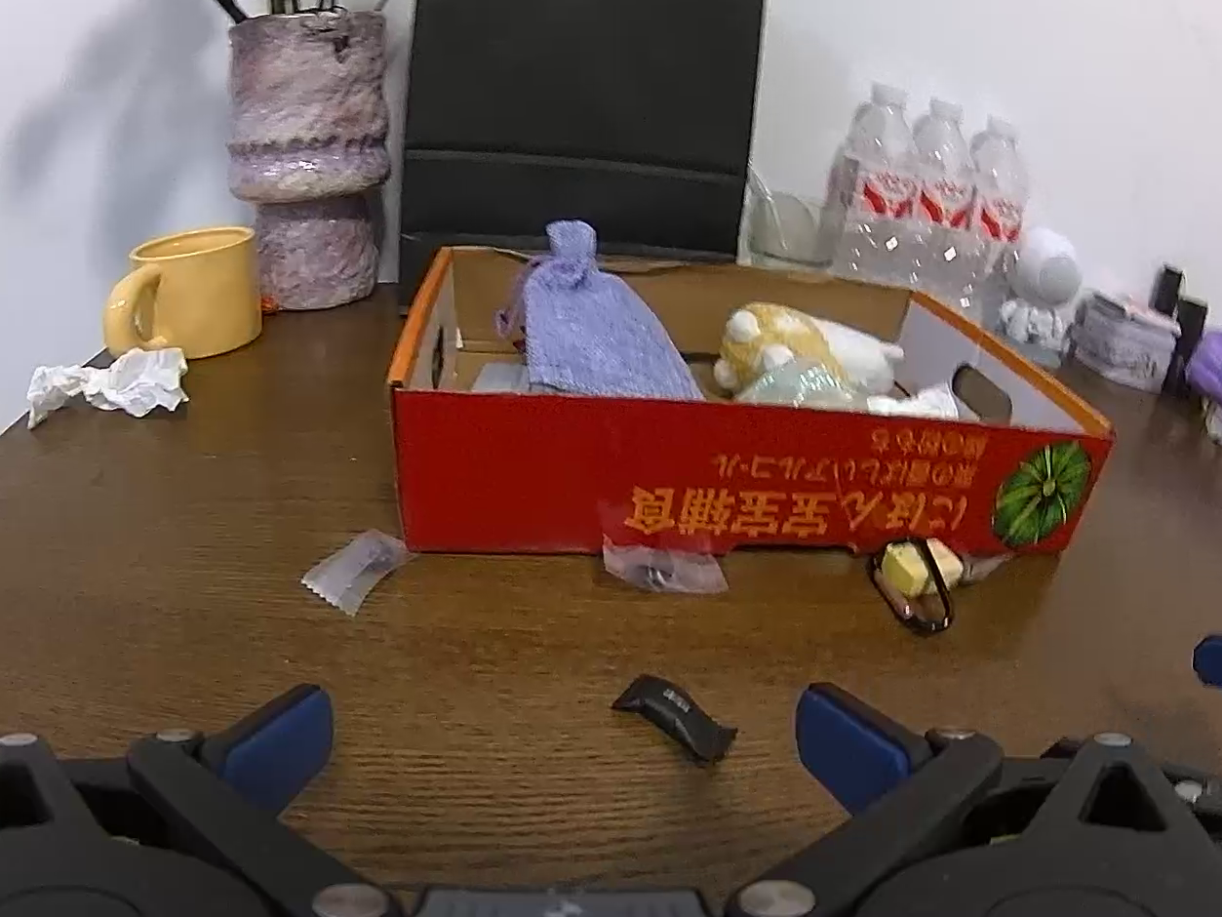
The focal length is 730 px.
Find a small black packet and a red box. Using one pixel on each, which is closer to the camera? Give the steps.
Small black packet: pixel (675, 717), depth ~ 21.5 cm
Red box: pixel (746, 483), depth ~ 27.4 cm
Compare the depths: 21.5 < 27.4
Closer to the camera: small black packet
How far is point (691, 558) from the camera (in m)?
0.29
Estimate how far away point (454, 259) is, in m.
0.43
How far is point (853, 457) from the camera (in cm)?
27.0
